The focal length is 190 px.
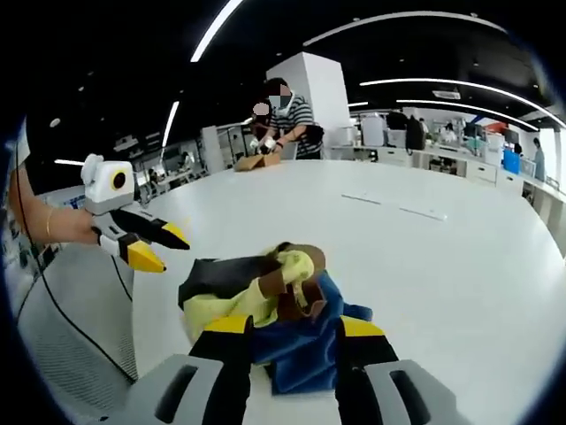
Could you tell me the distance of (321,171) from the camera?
877 millimetres

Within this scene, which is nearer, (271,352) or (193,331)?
(271,352)

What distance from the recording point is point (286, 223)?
41.4 centimetres

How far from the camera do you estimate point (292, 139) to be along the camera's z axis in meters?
1.44

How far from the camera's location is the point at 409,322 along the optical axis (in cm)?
15.1

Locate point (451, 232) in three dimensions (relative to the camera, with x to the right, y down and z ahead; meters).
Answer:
(0.315, 0.007, 0.268)

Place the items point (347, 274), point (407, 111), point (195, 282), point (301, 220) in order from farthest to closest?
point (407, 111) > point (301, 220) > point (347, 274) > point (195, 282)

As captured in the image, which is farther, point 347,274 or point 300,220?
point 300,220

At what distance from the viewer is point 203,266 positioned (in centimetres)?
20.2

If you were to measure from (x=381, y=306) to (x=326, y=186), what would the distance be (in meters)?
0.50

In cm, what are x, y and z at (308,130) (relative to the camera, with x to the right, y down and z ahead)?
(14.6, -81.9, 140.9)

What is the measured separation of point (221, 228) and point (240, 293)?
33.0 cm

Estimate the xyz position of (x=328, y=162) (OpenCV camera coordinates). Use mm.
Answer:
(237, -414, 1105)

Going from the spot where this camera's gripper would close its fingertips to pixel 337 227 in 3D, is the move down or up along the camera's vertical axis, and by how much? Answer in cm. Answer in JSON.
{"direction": "up", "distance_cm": 5.7}

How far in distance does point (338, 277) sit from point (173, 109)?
192.51 inches

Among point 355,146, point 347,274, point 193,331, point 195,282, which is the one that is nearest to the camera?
point 193,331

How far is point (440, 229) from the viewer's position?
0.28m

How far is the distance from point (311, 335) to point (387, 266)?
15.7 centimetres

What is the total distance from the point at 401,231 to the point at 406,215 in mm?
77

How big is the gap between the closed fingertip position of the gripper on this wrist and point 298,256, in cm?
4.6

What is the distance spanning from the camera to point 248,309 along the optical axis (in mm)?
139

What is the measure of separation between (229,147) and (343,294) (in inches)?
260.54

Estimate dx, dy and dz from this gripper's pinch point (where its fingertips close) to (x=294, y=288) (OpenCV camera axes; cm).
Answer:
(-0.8, -0.3, 3.2)

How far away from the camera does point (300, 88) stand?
7.904ft

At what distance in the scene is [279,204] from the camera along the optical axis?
53.2cm

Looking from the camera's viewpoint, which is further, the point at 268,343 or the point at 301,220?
the point at 301,220

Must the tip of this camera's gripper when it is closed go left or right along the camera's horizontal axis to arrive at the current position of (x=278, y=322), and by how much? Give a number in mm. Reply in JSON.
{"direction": "left", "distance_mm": 22}
